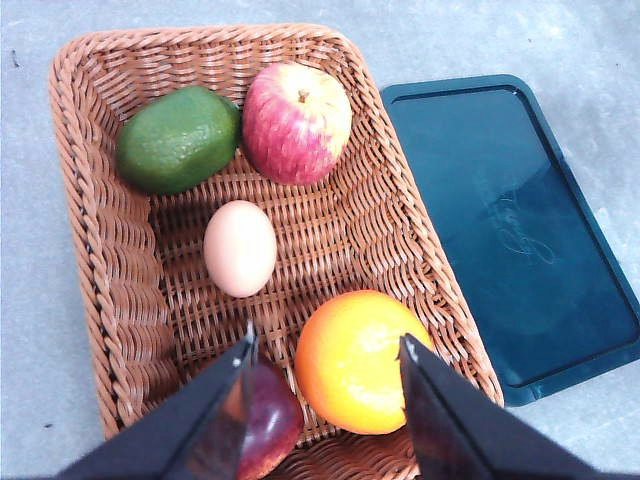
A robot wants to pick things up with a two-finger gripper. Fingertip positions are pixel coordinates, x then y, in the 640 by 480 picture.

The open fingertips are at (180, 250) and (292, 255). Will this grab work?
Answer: Yes

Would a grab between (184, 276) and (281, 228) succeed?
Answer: Yes

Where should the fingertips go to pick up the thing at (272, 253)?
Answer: [[185, 255], [288, 259]]

